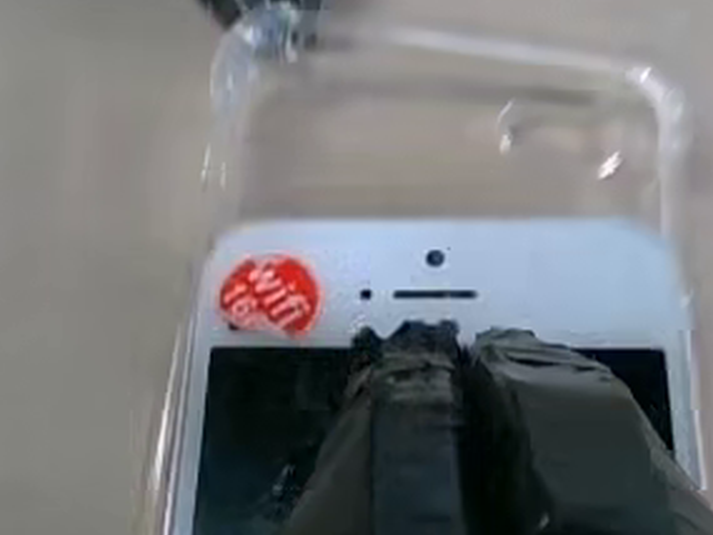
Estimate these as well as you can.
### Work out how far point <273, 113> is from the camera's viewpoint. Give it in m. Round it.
It's about 0.13 metres away.

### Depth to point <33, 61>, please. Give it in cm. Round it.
It's roughly 13 centimetres from the lens.

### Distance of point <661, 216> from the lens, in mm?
Depth: 123 millimetres.

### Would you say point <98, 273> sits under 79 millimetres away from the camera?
no

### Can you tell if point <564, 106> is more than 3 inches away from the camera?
yes

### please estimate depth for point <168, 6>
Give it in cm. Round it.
Roughly 13 centimetres.

